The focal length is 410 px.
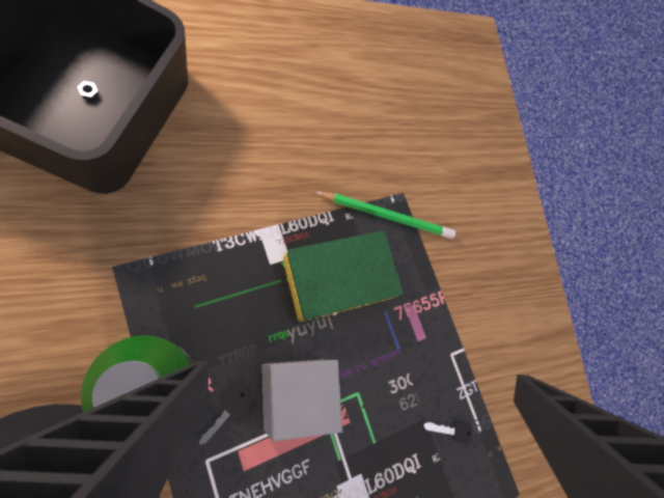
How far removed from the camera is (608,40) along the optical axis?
1.65 meters

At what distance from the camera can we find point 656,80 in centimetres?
167.7

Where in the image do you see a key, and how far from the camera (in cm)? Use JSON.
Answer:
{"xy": [230, 408], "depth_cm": 32.5}

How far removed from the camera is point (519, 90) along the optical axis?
56.74 inches

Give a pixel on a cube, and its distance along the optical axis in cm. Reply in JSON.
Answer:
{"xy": [301, 399], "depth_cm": 29.6}

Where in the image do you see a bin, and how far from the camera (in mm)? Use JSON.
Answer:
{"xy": [102, 57], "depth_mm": 366}

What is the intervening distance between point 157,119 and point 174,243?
0.10 meters

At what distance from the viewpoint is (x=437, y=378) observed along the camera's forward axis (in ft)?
1.26

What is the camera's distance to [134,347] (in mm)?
232

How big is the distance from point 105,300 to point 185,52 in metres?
0.21

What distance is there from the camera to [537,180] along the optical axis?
53.70 inches

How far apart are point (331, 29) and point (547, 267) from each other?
1.150 ft

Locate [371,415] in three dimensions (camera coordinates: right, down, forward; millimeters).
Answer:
(35, 145, 358)

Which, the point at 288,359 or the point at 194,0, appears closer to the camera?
the point at 288,359

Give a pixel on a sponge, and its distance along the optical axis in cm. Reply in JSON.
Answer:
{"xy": [341, 275], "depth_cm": 35.5}

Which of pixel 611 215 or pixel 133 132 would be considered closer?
pixel 133 132

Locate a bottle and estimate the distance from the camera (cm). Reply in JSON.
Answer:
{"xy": [130, 370], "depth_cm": 20.3}

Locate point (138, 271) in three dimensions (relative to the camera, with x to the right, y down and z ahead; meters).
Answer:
(-0.156, 0.018, 0.334)

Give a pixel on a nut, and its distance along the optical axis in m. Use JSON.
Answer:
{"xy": [88, 86], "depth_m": 0.353}

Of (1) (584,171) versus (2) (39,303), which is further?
(1) (584,171)

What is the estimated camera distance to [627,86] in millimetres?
1615

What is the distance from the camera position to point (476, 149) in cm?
46.5

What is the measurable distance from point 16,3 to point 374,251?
0.34 meters
